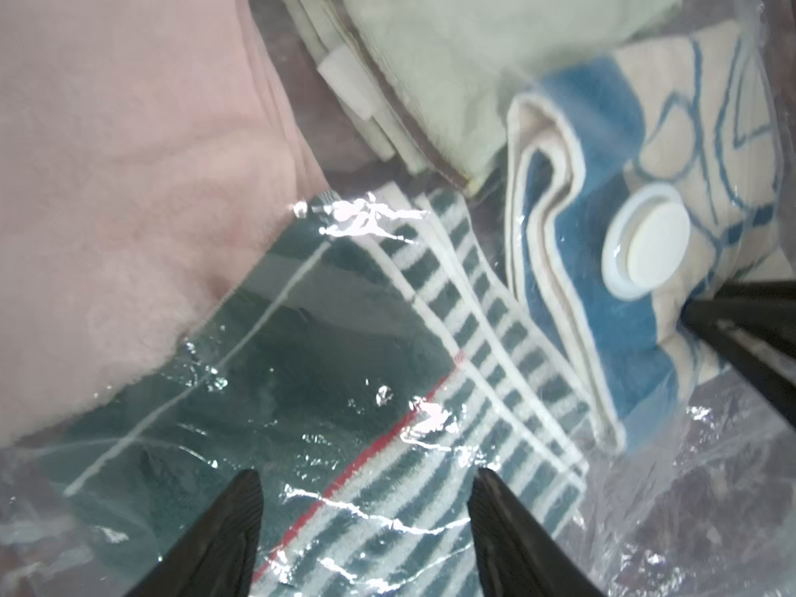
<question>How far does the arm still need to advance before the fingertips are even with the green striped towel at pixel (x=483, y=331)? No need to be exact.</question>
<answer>About 7 centimetres</answer>
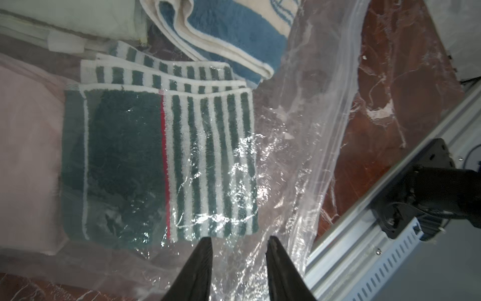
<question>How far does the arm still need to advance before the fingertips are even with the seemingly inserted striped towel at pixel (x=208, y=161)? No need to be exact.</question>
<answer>About 8 centimetres</answer>
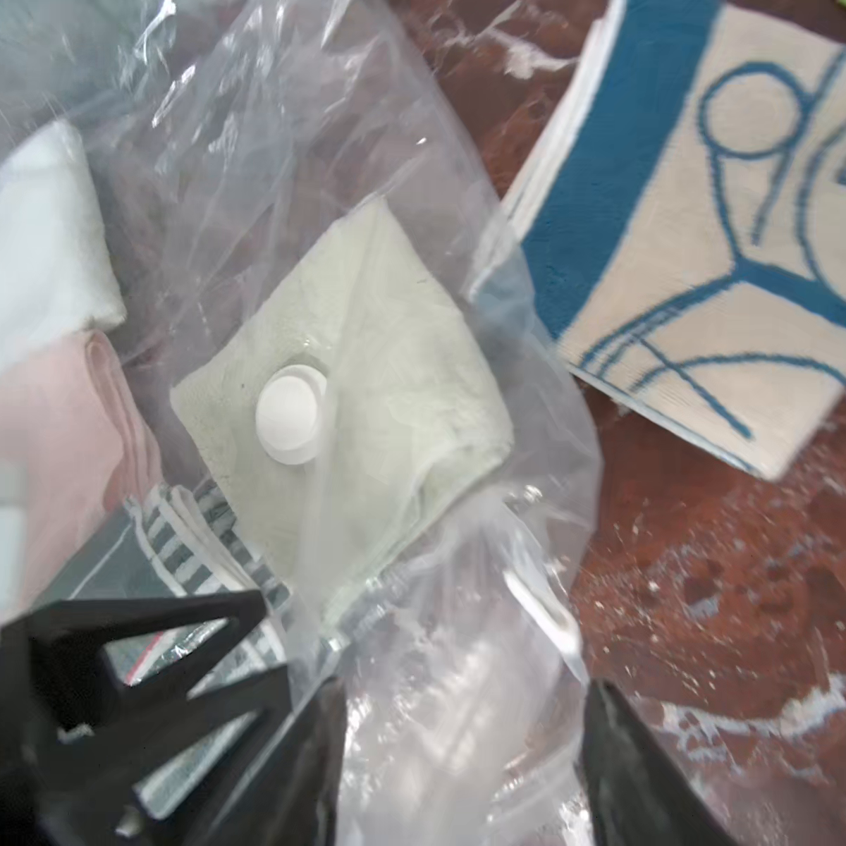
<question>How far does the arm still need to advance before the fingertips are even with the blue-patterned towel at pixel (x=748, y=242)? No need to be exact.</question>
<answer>About 18 centimetres</answer>
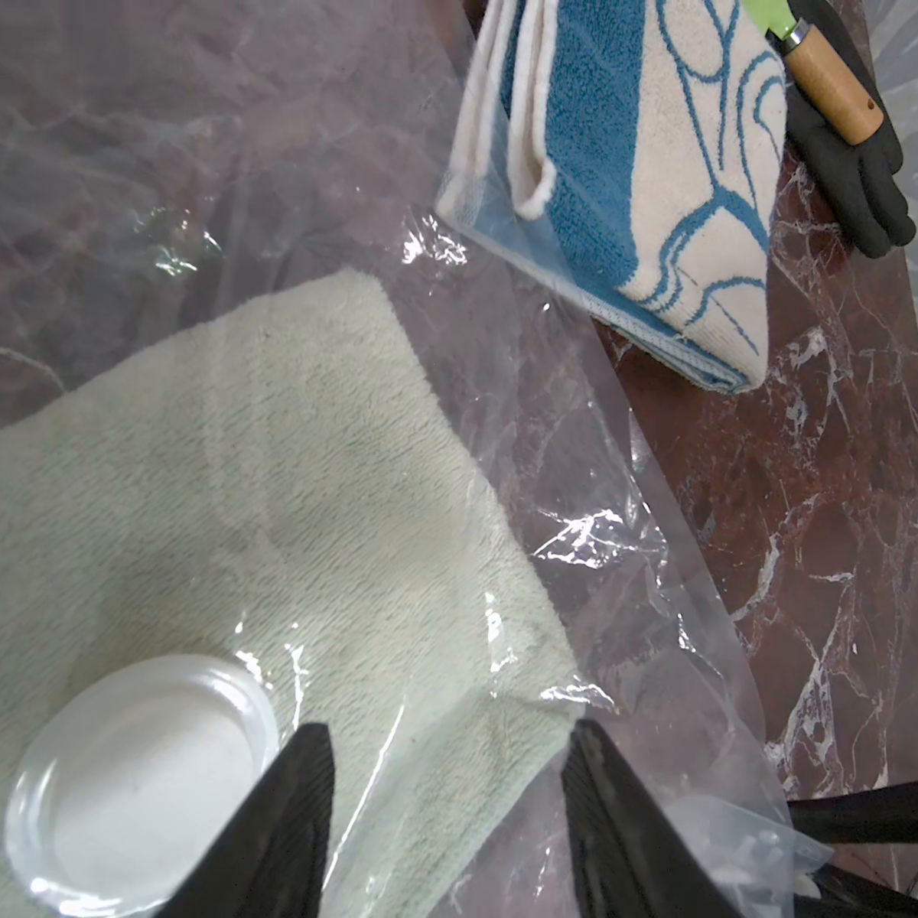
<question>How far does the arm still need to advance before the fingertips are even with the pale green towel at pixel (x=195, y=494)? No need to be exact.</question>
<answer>About 7 centimetres</answer>
